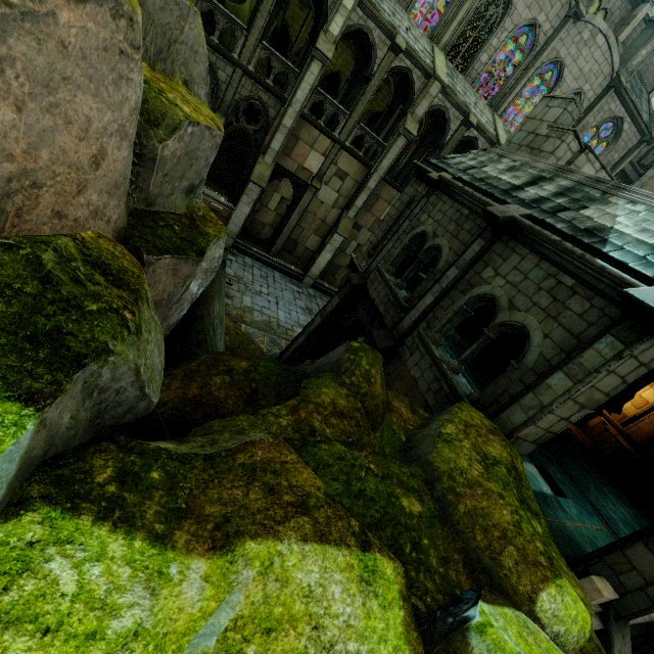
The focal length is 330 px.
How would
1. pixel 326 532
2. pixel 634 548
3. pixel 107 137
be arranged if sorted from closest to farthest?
pixel 326 532, pixel 107 137, pixel 634 548

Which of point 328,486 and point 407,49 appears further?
point 407,49

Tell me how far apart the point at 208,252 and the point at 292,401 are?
252 centimetres

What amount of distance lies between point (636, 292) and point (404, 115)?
1834 cm

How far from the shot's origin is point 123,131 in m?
3.20

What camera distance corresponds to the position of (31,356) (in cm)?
162

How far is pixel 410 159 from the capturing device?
23.0 metres

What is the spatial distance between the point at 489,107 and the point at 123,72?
1020 inches

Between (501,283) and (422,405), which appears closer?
(501,283)

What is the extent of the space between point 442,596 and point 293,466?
2026 mm

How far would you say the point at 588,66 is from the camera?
21641 millimetres

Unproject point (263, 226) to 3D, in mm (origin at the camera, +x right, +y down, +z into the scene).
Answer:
(-4135, -6517, 21172)

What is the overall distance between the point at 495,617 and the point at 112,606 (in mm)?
2915

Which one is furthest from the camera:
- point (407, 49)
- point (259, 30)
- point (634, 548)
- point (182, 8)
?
point (407, 49)

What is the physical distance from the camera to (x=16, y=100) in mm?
2316

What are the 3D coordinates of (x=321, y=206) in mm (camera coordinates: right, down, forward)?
(-362, -7734, 21062)

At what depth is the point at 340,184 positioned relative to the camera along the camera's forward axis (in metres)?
20.4

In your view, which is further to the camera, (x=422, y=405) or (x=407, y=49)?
(x=407, y=49)

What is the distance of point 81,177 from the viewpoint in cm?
302

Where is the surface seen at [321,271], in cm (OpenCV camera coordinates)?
(-39, -387, 2272)

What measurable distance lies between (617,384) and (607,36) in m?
27.9

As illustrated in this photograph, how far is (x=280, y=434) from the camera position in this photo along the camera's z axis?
141 inches

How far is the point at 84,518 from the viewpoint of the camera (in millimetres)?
1530
